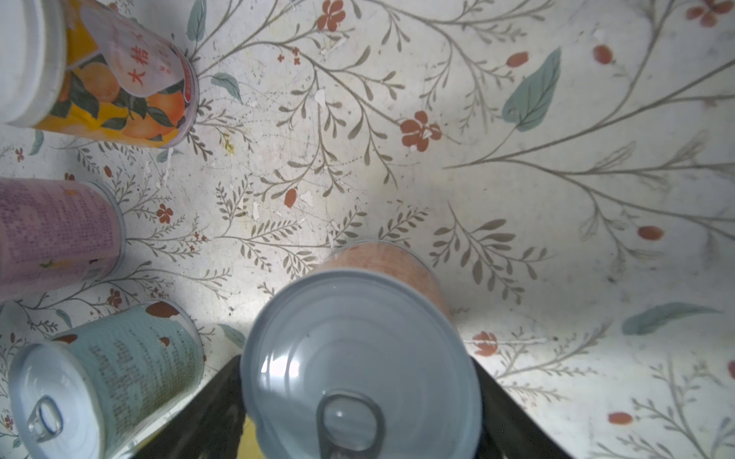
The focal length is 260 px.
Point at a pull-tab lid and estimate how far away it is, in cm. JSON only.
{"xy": [358, 373], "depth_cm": 7.7}
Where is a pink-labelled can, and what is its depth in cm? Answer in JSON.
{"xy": [62, 225], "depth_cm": 16.5}
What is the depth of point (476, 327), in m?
0.13
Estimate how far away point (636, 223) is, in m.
0.11
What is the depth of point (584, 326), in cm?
11.6
